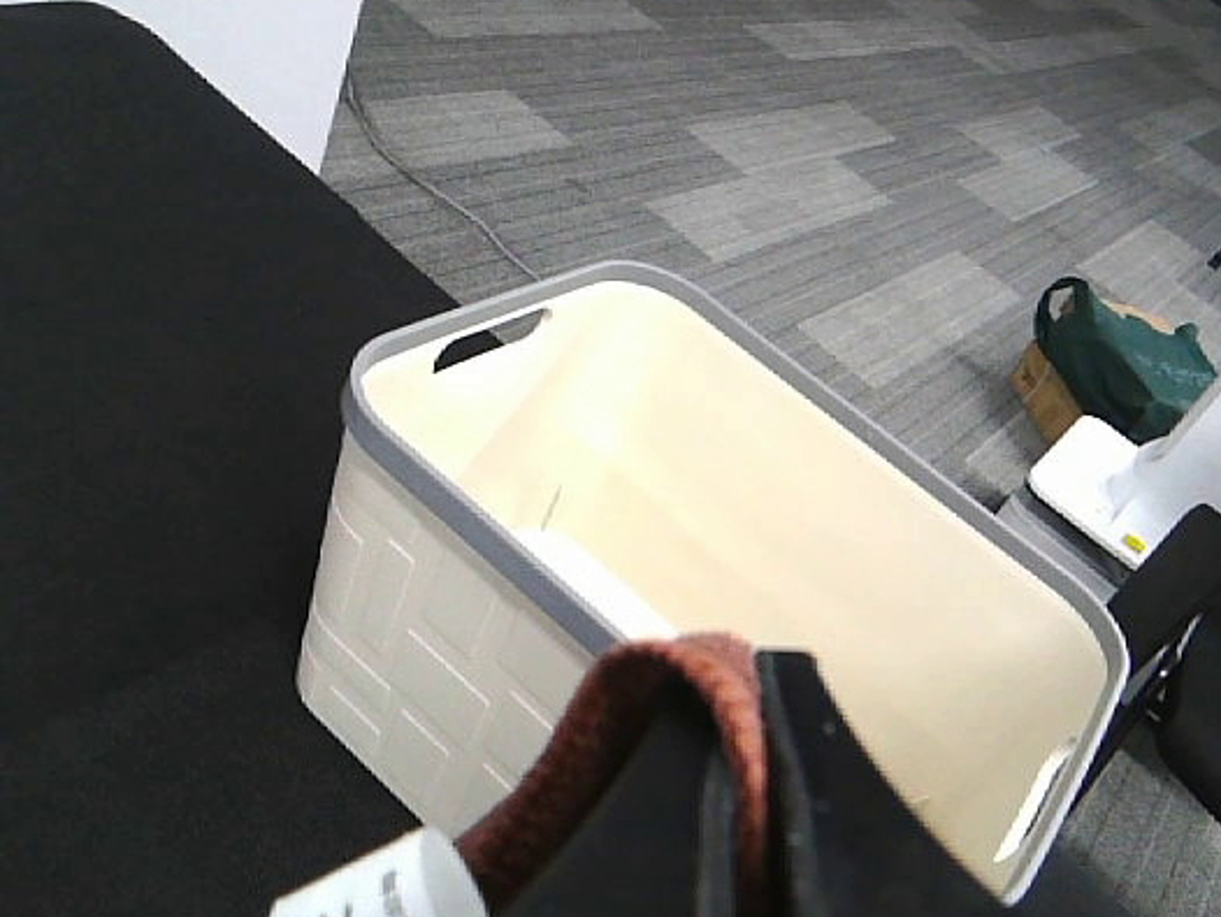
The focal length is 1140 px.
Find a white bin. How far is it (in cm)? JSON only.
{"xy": [632, 472], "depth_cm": 73.3}
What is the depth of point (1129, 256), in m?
3.863
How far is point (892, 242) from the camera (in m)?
3.199
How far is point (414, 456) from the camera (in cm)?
47.9
